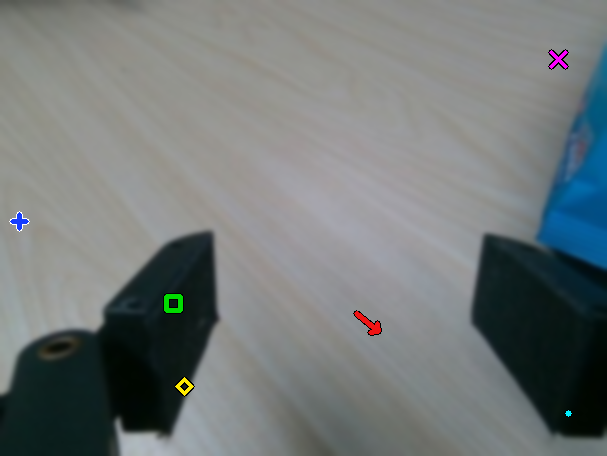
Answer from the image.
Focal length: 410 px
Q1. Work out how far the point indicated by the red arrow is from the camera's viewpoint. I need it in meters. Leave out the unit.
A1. 0.144

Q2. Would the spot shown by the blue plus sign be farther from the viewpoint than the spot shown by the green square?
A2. Yes.

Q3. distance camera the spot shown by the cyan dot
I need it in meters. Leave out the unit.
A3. 0.069

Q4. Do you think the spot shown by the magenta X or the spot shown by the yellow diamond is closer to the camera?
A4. spot shown by the yellow diamond

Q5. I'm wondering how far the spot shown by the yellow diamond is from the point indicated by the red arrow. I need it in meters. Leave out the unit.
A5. 0.081

